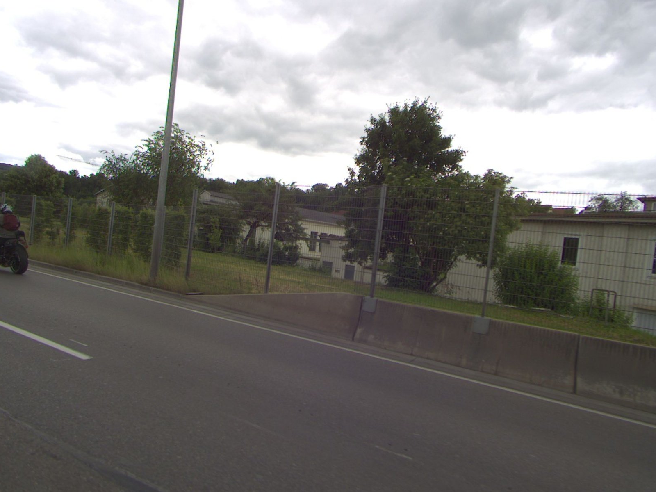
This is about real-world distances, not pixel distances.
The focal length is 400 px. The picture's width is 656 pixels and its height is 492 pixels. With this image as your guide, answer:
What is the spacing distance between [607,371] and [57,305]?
9.05 m

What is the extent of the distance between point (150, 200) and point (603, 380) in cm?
4577

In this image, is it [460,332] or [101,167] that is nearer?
[460,332]

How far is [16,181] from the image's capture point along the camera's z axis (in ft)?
189

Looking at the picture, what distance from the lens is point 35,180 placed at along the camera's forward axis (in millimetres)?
58912

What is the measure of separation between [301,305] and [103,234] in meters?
10.9

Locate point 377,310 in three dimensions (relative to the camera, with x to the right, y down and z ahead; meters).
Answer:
(0.91, 1.16, 7.51)

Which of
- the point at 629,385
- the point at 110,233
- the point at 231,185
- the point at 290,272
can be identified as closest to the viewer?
the point at 629,385

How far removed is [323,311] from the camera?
7993 mm

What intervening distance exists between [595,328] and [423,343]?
590cm

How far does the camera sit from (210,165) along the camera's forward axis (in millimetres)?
47019

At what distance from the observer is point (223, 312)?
28.7 feet

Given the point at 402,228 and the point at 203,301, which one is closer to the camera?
the point at 203,301

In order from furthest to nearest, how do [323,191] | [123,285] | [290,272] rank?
[290,272] → [123,285] → [323,191]

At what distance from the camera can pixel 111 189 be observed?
41744mm

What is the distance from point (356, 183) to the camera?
701 inches

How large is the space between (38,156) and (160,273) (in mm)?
66581

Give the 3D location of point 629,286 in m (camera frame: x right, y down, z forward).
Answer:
(13.84, 1.81, 18.86)

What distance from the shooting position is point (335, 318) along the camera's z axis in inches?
308

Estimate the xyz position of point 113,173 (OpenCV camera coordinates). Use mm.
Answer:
(-22071, -7168, 41260)

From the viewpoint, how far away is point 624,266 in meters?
19.0

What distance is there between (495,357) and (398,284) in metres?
8.88
